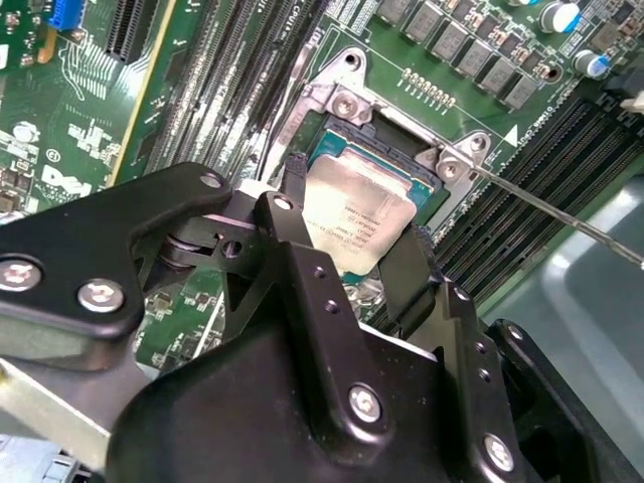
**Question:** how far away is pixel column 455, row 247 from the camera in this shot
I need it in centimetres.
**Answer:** Roughly 17.3 cm from the viewpoint.

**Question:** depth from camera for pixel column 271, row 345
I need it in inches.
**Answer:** Pixel column 271, row 345 sits about 2.8 in away.

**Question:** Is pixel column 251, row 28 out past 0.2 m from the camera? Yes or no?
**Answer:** no

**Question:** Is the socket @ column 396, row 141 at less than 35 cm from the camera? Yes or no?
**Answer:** yes

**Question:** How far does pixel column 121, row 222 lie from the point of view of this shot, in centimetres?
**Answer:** I'd say 7.6 cm.

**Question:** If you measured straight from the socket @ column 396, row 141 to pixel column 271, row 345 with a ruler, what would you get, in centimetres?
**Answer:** About 10.3 cm.

